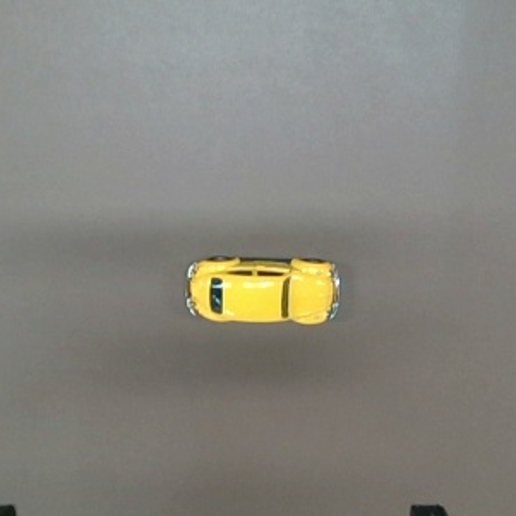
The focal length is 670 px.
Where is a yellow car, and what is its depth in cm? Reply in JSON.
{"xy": [254, 290], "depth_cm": 47.4}
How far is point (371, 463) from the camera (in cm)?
54.2
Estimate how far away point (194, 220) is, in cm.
49.5
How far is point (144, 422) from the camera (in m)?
0.53
